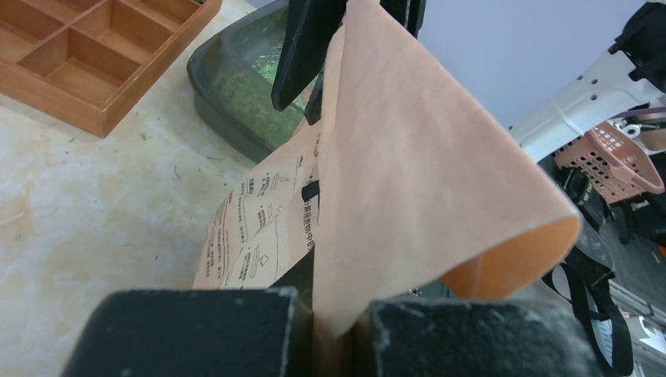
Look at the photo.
depth check: pixel (561, 295) beyond pixel (47, 24)? True or false?
true
Depth estimate for pixel (213, 49), please. Answer in inches. No need to be exact.
It's roughly 16 inches from the lens.
How much distance separates the camera from pixel (420, 124)? Answer in inches. No need to be exact.
4 inches from the camera.
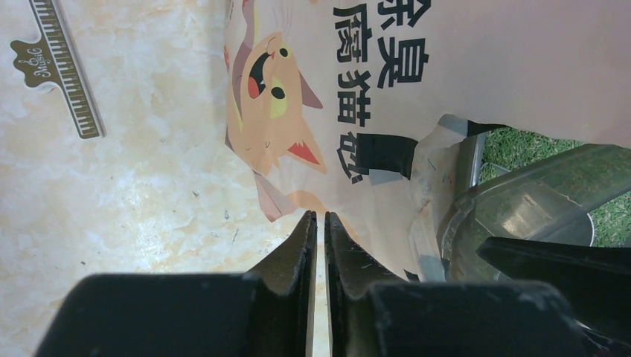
depth check: pixel (174, 78) beyond pixel (526, 105)? True or false?
true
Depth estimate for pixel (103, 59), please. Answer in inches. No need to be exact.
It's roughly 12 inches from the lens.
How much distance separates the camera from pixel (312, 205)? Answer in inches. No need to be exact.
8 inches from the camera.
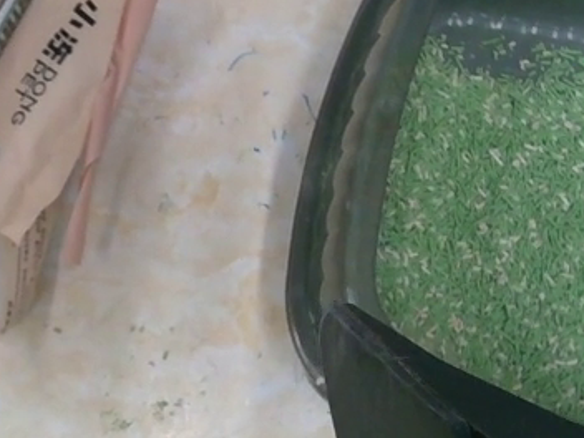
Depth estimate for pixel (219, 50), please. Answer in inches. No need to be exact.
It's roughly 17 inches from the lens.
How much distance separates the camera from pixel (165, 171)? Answer in inches. No need to be exact.
17 inches from the camera.
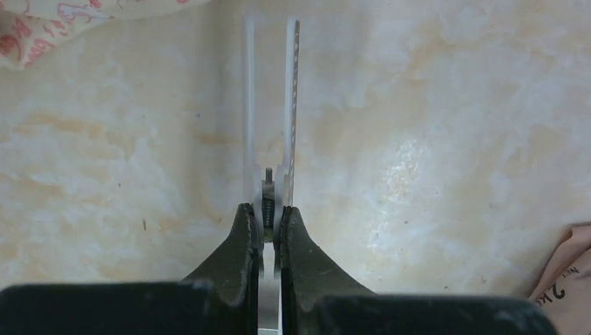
Depth estimate for pixel (571, 195), please. Answer in inches. No need to be exact.
It's roughly 11 inches from the lens.
How much distance separates the camera from pixel (409, 81)? Answer in inches. No need to be exact.
10 inches from the camera.
